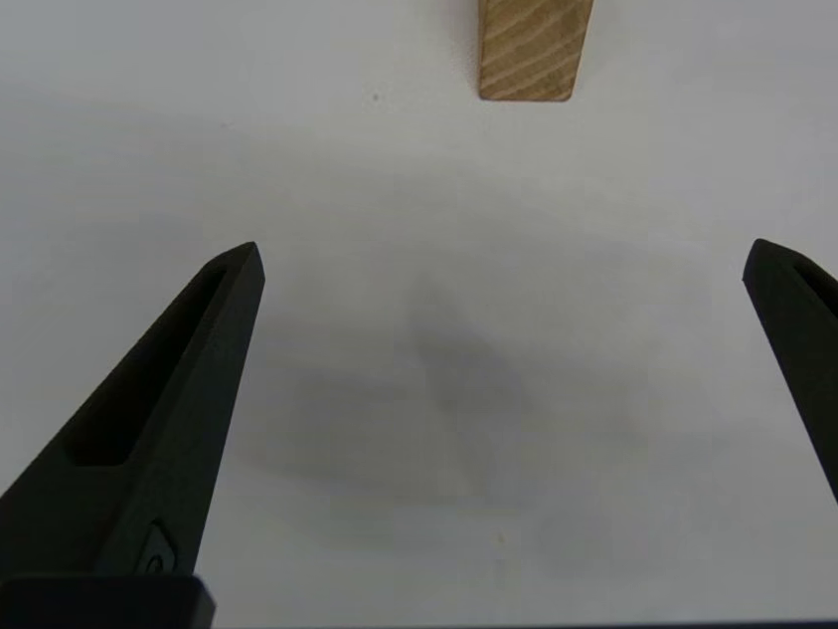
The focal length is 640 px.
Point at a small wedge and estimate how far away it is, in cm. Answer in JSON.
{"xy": [533, 13], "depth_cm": 14.8}
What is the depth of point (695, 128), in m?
0.174
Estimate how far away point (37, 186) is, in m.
0.164
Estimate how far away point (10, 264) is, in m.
0.167
